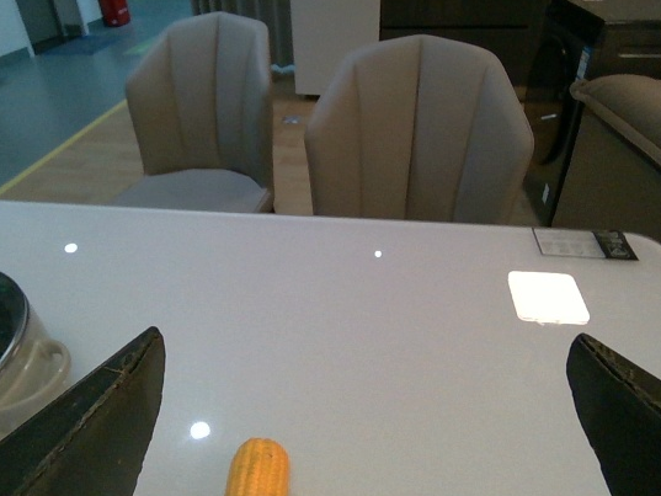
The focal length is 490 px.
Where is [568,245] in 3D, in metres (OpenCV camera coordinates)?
(0.366, -0.004, 0.756)

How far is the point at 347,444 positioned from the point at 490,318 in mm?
264

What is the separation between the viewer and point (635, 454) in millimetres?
82

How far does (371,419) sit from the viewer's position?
0.495 metres

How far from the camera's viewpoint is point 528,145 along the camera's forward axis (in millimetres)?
942

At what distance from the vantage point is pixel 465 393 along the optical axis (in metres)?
0.525

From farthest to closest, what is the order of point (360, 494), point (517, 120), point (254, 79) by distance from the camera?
point (254, 79), point (517, 120), point (360, 494)

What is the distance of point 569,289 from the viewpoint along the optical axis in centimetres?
67.1

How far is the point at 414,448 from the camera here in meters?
0.467

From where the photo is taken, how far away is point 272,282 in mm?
692

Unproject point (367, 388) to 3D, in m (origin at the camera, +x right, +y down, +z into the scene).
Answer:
(0.040, 0.151, 0.531)

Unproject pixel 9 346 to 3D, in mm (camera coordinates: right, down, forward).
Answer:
(-260, 80, 392)

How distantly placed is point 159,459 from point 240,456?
0.102 m

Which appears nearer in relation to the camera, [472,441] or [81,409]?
[81,409]

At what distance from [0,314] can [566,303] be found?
25.71 inches

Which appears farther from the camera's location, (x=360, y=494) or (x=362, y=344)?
(x=362, y=344)

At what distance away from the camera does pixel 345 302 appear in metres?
0.655

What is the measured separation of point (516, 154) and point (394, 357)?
22.18 inches

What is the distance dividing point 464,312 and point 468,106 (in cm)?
52.4

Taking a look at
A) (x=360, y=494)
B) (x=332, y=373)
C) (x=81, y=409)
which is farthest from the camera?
(x=332, y=373)

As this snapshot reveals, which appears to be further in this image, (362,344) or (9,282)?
(362,344)

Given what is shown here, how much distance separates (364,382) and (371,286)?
0.174 metres

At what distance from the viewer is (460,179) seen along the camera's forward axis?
1.032 metres
